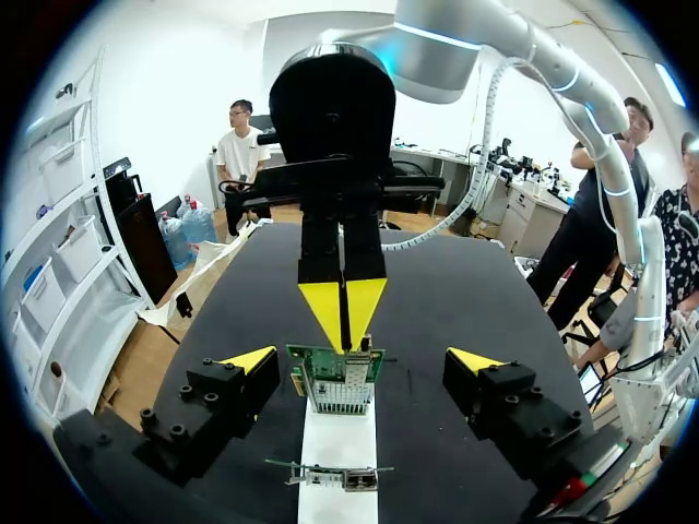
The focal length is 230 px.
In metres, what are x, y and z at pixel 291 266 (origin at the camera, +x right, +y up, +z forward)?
(-0.137, 0.001, 0.444)

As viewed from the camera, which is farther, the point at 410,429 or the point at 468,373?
the point at 410,429

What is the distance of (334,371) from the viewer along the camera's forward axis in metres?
0.16

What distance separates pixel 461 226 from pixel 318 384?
232.2cm

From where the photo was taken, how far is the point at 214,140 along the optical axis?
1.96 metres

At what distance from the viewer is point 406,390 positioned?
26.2 centimetres

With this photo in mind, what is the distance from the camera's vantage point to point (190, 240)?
151.0 centimetres

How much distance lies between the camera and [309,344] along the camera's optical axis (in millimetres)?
309

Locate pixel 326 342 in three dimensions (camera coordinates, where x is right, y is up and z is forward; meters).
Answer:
(-0.049, -0.107, 0.315)

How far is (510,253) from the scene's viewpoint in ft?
5.46

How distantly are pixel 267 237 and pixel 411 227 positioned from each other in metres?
1.91

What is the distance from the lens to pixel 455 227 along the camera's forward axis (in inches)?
87.17

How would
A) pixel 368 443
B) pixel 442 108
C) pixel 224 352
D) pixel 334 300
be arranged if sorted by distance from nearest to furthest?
1. pixel 334 300
2. pixel 368 443
3. pixel 224 352
4. pixel 442 108

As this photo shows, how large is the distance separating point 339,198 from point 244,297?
1.019ft

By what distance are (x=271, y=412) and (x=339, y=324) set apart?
0.670 ft

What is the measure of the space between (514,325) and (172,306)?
84.7 centimetres

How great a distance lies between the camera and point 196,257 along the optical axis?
1.60m

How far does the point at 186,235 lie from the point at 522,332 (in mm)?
2091

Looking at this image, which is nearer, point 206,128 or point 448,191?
point 206,128

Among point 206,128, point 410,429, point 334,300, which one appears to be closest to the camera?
point 334,300

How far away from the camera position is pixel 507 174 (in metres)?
1.63

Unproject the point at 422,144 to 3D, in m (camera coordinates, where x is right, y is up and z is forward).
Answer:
(0.728, 1.442, 2.362)

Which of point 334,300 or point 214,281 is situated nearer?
point 334,300
